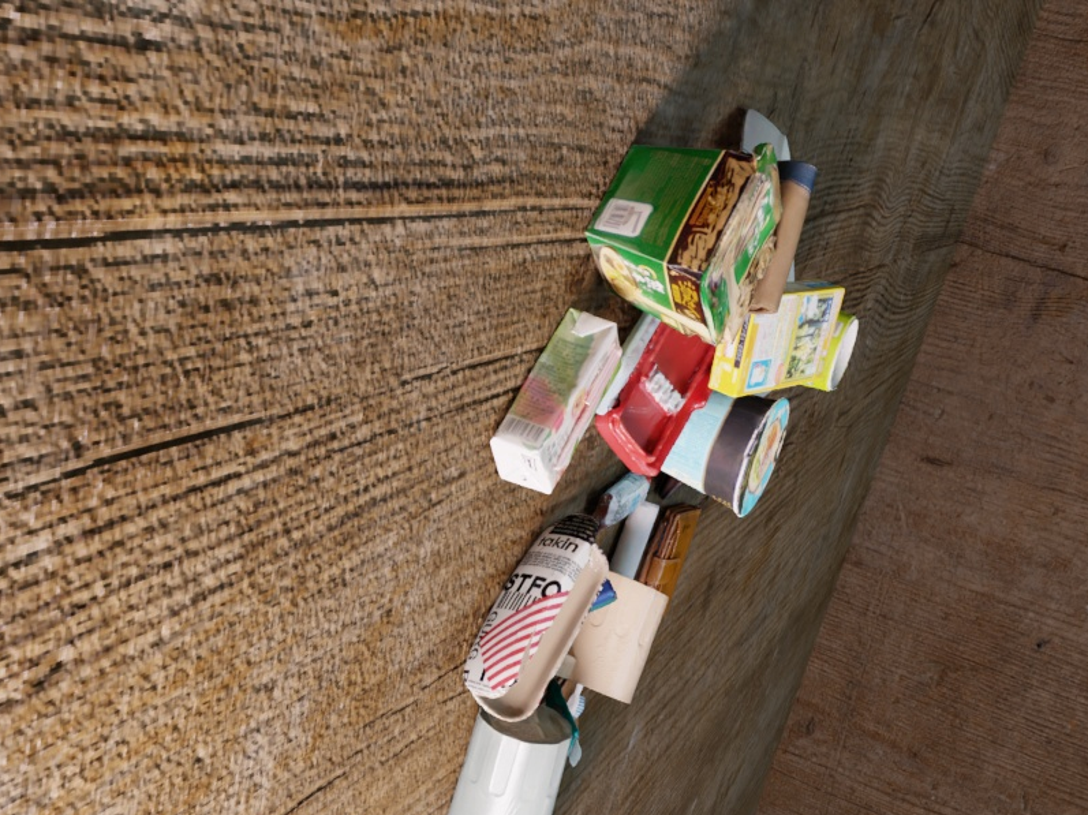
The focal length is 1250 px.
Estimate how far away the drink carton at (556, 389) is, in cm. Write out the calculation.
Edges: (604, 318), (510, 483)
Real size parallel to the image plane ~ 13.1 cm
Size in pixels = sqrt((604 - 510)**2 + (483 - 318)**2) = 190 px
Distance = focal length * real size / size in pixels = 1250 * 13.1 / 190 = 86.2 cm
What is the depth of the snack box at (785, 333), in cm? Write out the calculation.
Edges: (714, 354), (832, 354)
Real size parallel to the image plane ~ 10.0 cm
Size in pixels = 832 - 714 = 118 px
Distance = focal length * real size / size in pixels = 1250 * 10.0 / 118 = 105.9 cm
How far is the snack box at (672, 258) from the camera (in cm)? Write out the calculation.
Edges: (713, 149), (713, 346)
Real size parallel to the image plane ~ 13.8 cm
Size in pixels = 346 - 149 = 197 px
Distance = focal length * real size / size in pixels = 1250 * 13.8 / 197 = 87.6 cm
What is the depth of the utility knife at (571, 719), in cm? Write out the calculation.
Edges: (550, 681), (579, 760)
Real size parallel to the image plane ~ 7.3 cm
Size in pixels = sqrt((579 - 550)**2 + (760 - 681)**2) = 84 px
Distance = focal length * real size / size in pixels = 1250 * 7.3 / 84 = 108.6 cm
